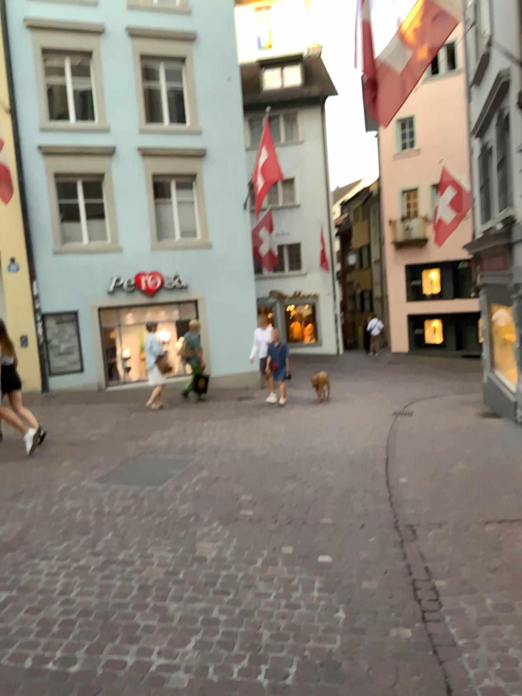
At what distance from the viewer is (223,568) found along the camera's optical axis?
324 cm

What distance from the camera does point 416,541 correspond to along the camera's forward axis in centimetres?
363

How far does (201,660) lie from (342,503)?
2172 mm

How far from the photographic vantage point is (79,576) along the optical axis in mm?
3125

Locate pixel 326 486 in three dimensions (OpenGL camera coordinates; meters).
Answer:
(0.54, -1.20, -4.78)

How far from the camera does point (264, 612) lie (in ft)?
9.10

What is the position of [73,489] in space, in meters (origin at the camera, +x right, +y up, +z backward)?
(-1.51, -1.21, -4.74)

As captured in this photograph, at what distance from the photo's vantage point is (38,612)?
2758 millimetres

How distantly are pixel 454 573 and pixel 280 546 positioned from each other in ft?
3.31

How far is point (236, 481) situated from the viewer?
4.94 m

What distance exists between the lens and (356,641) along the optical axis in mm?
2525

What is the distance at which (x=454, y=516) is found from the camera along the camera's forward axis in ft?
13.1

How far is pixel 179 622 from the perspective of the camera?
2.67 m

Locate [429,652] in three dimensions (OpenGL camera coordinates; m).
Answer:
(0.71, -1.30, -2.44)
